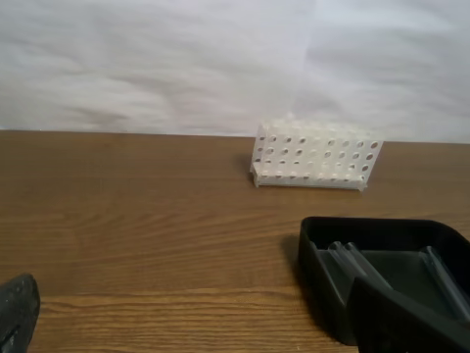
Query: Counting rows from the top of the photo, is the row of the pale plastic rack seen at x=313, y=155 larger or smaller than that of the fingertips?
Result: smaller
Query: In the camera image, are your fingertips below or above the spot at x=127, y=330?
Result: above
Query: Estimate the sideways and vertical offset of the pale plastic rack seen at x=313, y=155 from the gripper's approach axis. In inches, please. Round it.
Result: right: 7, down: 4
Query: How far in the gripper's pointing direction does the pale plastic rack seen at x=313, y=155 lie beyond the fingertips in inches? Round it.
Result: 15
